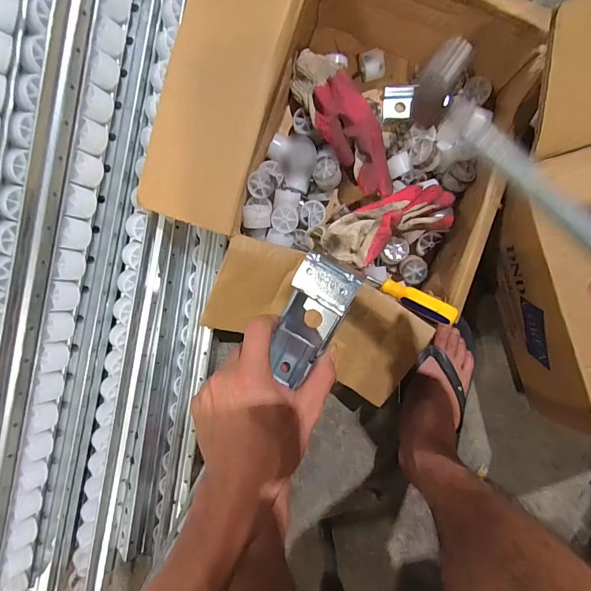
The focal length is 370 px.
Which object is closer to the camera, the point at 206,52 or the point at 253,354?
the point at 253,354

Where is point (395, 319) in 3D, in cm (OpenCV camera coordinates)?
(11.5, 2.8, 42.4)

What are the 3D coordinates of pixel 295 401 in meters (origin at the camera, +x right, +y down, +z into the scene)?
(0.000, 0.078, 0.273)

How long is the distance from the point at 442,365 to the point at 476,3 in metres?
0.42

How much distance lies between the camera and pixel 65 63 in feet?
1.21

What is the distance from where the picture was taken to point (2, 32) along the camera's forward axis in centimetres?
33.5

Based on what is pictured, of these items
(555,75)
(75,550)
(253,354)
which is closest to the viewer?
(253,354)

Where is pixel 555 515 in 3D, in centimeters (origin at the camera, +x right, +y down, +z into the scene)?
(39.2, 33.3, 55.7)

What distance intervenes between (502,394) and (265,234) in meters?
0.42

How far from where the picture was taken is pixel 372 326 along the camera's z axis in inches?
17.31

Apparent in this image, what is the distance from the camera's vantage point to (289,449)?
0.848 feet

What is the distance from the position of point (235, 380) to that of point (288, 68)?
1.371 feet

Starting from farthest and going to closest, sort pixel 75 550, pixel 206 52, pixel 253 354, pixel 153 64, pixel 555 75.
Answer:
pixel 75 550
pixel 153 64
pixel 206 52
pixel 555 75
pixel 253 354

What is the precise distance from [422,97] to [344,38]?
5.35 inches

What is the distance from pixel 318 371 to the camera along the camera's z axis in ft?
0.95

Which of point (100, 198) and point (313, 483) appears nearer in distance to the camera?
point (100, 198)

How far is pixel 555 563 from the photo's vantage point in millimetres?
230

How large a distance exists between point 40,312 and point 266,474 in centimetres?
31.1

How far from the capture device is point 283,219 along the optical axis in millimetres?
468

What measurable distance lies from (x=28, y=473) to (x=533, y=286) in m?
0.62

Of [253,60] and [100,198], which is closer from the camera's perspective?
[253,60]

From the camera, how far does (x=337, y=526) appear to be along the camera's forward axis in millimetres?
548

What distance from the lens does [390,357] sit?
1.454 ft
